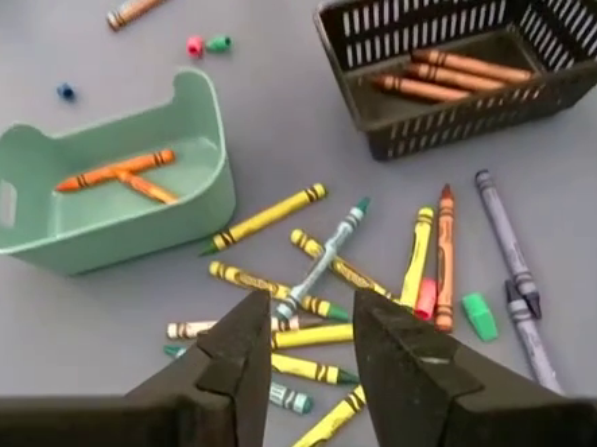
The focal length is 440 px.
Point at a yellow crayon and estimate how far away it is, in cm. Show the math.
Pixel: (313, 194)
Endpoints: (203, 250), (324, 187)
Size in pixels = sqrt((324 - 203)^2 + (250 - 187)^2) = 136 px
Real size ≈ 8.6 cm
Depth = focal length * real size / size in pixels = 440 * 8.6 / 136 = 27.8 cm
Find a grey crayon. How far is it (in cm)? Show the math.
Pixel: (522, 276)
Endpoints: (479, 171), (539, 318)
Size in pixels = sqrt((539 - 479)^2 + (318 - 171)^2) = 159 px
Real size ≈ 9.2 cm
Depth = focal length * real size / size in pixels = 440 * 9.2 / 159 = 25.5 cm
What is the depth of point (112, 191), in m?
0.318
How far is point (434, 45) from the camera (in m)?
0.319
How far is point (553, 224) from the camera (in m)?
0.247
